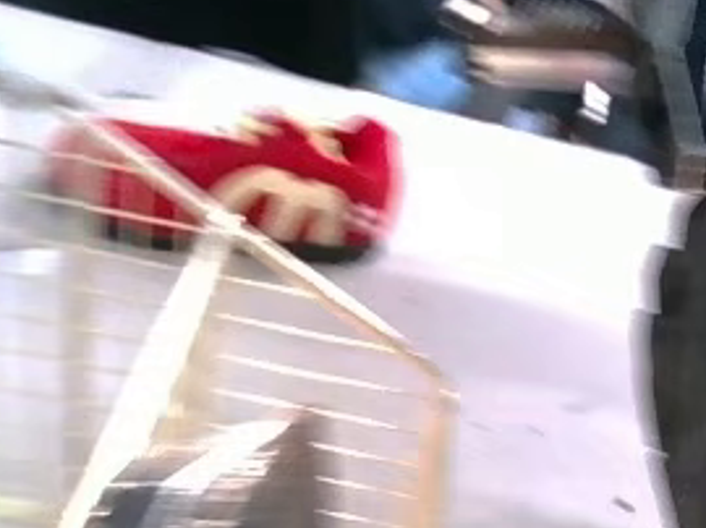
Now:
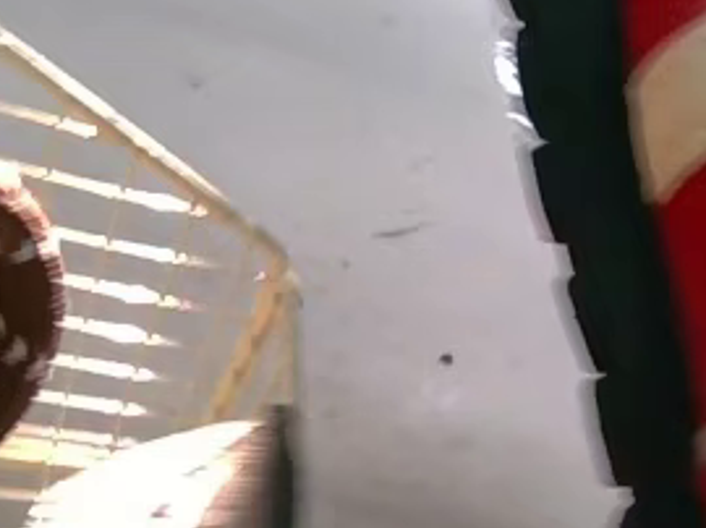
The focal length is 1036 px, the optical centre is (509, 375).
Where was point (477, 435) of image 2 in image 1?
out of view
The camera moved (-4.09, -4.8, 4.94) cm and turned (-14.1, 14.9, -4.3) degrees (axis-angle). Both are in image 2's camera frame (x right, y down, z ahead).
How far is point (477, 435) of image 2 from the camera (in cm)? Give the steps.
Same point in image 1: out of view, so can't triangulate
Depth by eye ≈ 34.5 cm
